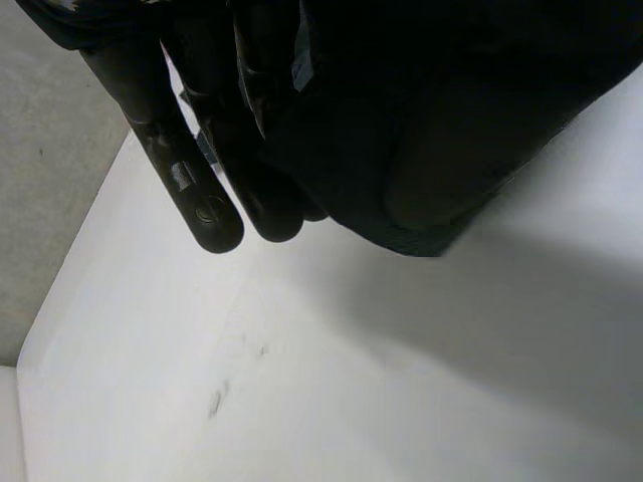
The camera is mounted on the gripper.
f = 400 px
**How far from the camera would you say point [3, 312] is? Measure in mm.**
roughly 651 mm

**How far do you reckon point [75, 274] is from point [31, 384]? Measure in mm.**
roughly 170 mm

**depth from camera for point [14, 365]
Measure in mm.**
roughly 670 mm

